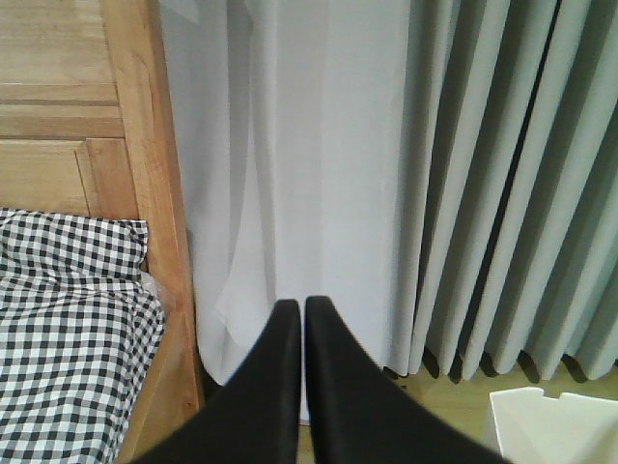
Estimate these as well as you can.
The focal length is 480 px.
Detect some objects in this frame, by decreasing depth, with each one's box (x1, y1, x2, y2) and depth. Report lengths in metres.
- white sheer curtain: [161, 0, 618, 383]; 0.941 m
- wooden bed frame: [0, 0, 203, 462]; 0.742 m
- black white checkered bedding: [0, 208, 164, 463]; 0.655 m

